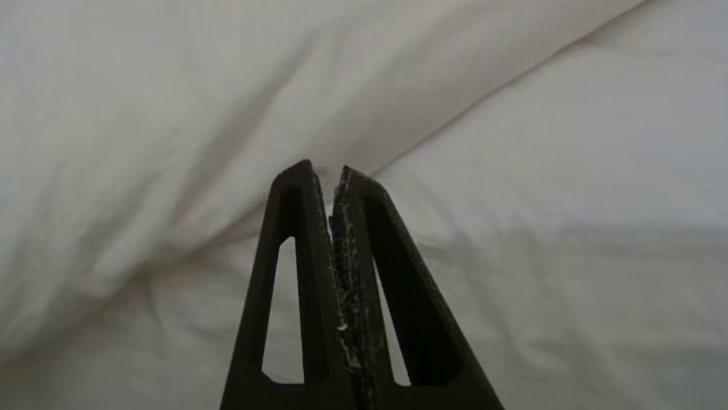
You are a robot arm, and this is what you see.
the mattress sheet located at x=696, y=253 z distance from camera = 0.330 meters
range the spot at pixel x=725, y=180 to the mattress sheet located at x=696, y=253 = 0.040 meters
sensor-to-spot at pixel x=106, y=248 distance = 0.271 meters
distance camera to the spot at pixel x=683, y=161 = 0.344 meters
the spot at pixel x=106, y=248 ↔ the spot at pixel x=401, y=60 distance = 0.159 meters
